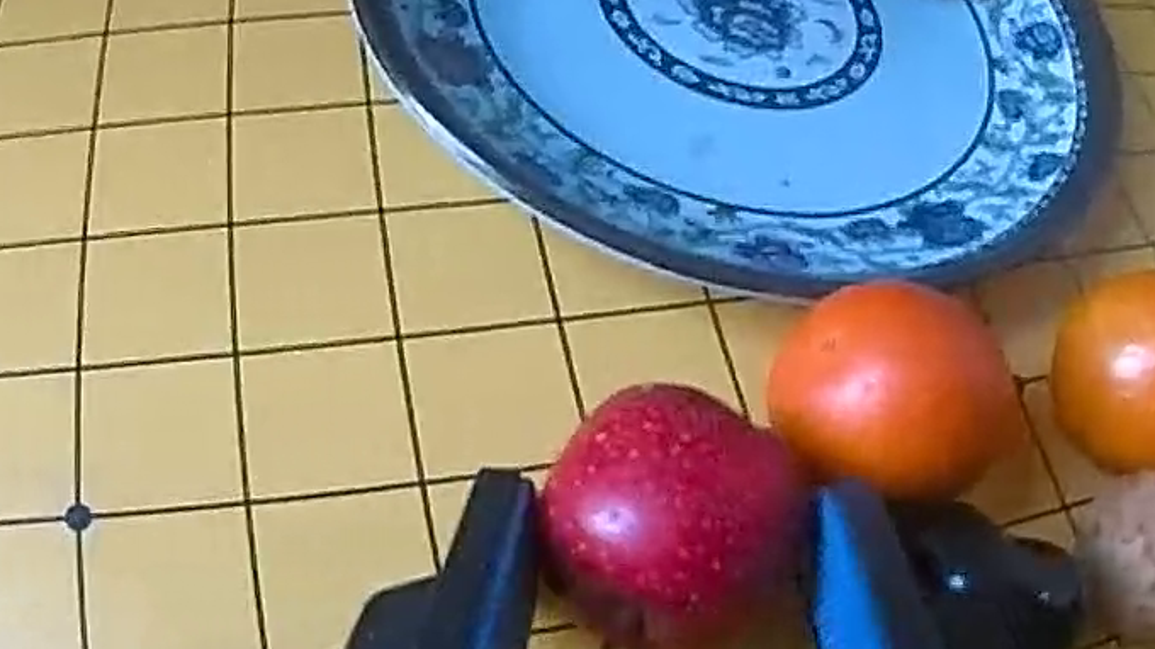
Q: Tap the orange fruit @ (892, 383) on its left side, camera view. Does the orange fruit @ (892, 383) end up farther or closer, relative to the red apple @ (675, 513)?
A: Farther.
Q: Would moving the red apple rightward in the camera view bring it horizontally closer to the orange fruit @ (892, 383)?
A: Yes.
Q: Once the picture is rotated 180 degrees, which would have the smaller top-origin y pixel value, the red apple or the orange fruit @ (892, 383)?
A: The red apple.
